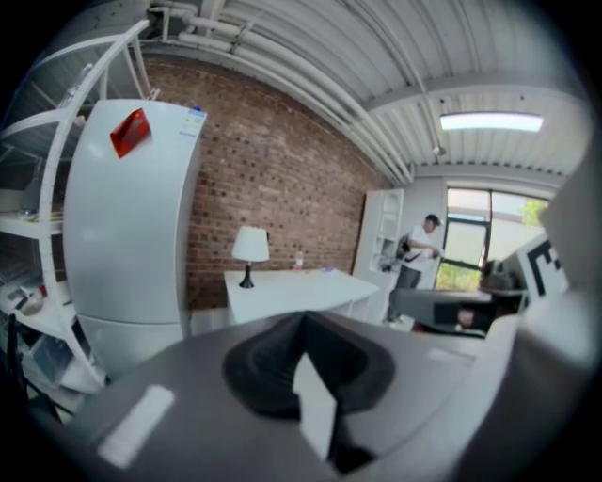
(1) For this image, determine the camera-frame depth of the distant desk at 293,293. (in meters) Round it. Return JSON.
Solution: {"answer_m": 0.8}
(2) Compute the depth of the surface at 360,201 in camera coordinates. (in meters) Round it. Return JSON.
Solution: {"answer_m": 2.0}
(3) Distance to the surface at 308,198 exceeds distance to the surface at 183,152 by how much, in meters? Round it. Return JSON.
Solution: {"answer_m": 1.1}
